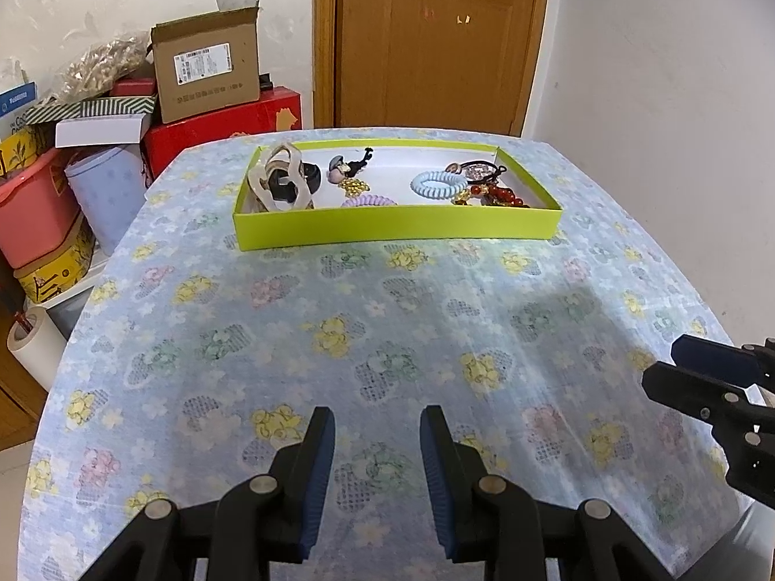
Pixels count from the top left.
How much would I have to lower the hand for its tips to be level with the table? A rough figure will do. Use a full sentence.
To bring its tips level with the table, the hand must descend 44 mm.

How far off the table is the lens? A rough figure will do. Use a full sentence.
The lens's height over the table is 165 mm.

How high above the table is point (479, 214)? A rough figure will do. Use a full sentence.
Relative to the table, the height of point (479, 214) is 25 mm.

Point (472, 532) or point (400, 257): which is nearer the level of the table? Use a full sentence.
The one that's lower is point (400, 257).

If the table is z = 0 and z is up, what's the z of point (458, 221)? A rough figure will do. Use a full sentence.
Measured up from the table, point (458, 221) is at 18 mm.

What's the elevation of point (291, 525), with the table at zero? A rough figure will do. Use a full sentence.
Measured up from the table, point (291, 525) is at 83 mm.

